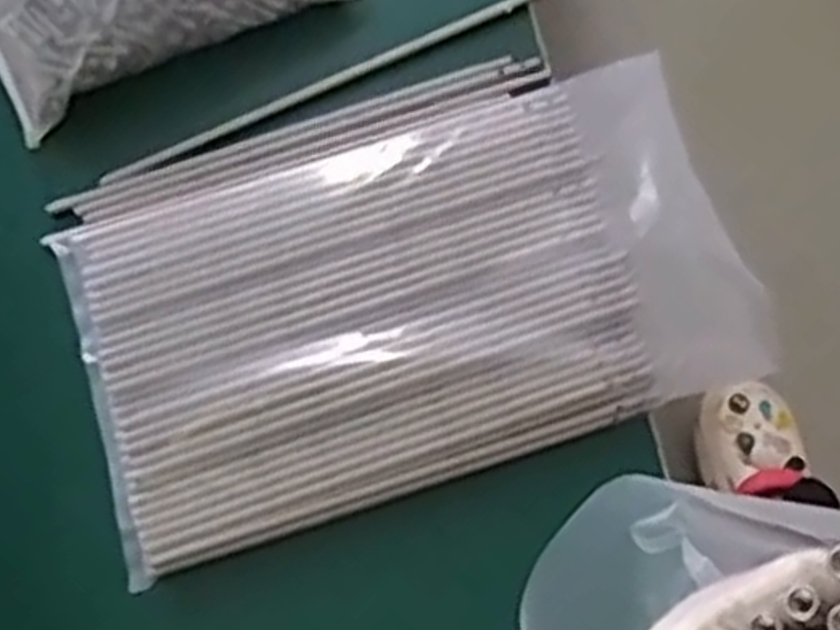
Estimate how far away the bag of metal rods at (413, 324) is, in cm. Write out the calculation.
Edges: (92, 397), (705, 188)
Real size ≈ 32.1 cm
Apparent size = √((705 − 92)² + (397 − 188)²) = 648 px
Focal length ≈ 1150 px
Depth = focal length × real size ÷ apparent size = 1150 × 32.1 ÷ 648 = 57.0 cm
